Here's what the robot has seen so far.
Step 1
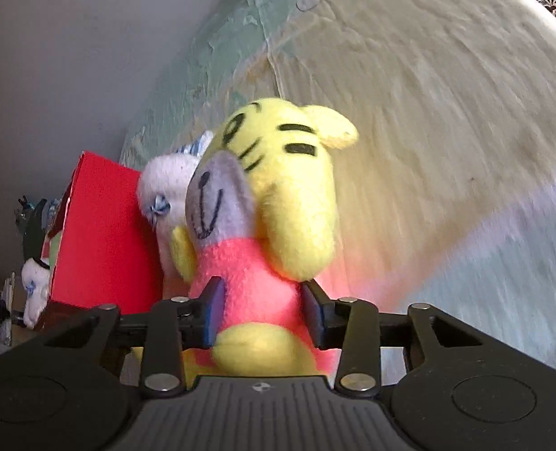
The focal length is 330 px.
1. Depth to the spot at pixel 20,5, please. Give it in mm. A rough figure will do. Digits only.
426
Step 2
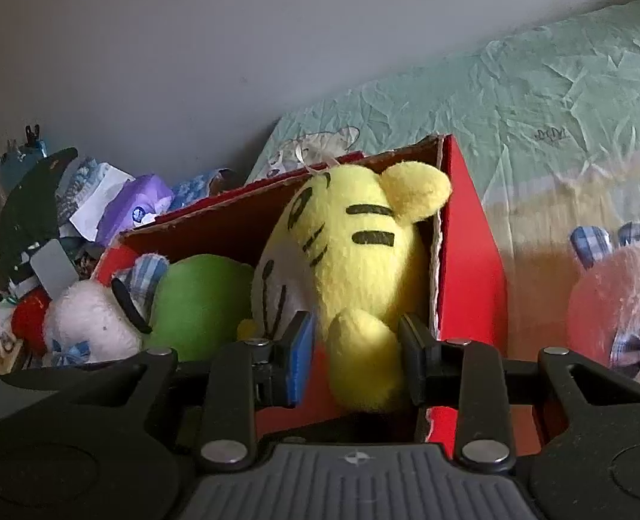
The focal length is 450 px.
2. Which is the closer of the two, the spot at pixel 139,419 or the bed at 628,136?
spot at pixel 139,419
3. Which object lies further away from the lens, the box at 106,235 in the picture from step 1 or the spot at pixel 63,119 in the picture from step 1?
spot at pixel 63,119 in the picture from step 1
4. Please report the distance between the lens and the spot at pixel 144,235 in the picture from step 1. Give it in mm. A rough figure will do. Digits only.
368
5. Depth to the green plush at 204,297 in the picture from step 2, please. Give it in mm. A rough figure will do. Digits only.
262
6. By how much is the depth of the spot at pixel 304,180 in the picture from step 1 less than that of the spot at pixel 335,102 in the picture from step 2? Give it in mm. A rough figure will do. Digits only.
483
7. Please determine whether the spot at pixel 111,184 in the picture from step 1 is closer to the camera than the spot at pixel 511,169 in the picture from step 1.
No
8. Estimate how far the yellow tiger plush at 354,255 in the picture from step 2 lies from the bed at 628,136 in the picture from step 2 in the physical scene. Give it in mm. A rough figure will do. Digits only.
288
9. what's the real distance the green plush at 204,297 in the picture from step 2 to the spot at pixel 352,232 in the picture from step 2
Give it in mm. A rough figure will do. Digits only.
125
